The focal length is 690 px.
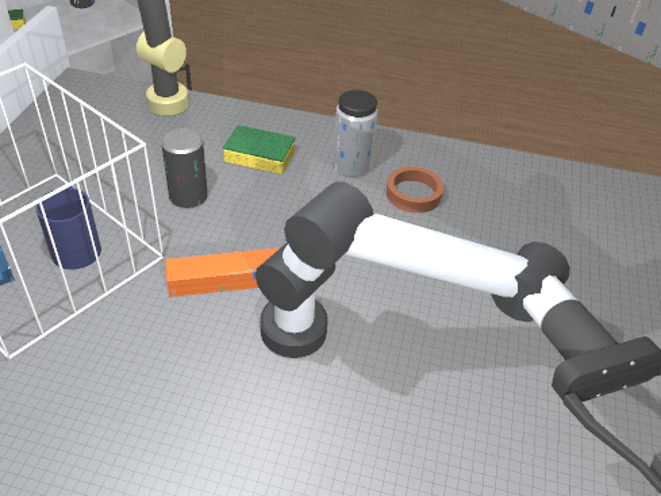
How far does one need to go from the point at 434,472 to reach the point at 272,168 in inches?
24.17

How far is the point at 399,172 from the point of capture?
4.028 ft

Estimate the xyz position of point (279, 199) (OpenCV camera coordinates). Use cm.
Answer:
(-8.9, -8.4, 119.5)

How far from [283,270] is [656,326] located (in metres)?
0.578

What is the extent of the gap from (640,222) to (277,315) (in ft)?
2.202

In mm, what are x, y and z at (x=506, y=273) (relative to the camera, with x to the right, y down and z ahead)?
(216, 32, 860)

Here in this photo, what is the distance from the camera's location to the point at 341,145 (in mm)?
1203

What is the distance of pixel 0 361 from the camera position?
923mm

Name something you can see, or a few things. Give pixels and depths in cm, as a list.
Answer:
- can (185, 168): 110.0 cm
- box (214, 272): 101.4 cm

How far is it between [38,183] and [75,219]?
24.5cm

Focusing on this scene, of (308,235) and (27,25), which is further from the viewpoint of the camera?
(27,25)

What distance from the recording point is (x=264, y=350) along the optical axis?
37.97 inches

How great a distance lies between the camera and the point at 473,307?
1046 millimetres

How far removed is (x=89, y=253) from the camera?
41.22 inches

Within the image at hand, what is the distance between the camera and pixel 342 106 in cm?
115.7

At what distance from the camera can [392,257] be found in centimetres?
81.2

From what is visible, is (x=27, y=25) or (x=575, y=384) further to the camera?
(x=27, y=25)
